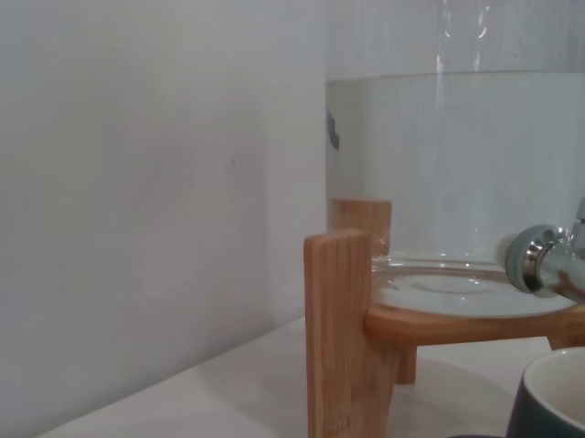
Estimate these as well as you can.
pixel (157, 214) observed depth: 42.2 cm
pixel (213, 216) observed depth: 46.4 cm
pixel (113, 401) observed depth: 41.9 cm
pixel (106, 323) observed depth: 40.6 cm
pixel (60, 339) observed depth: 38.1 cm
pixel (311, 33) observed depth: 51.8 cm
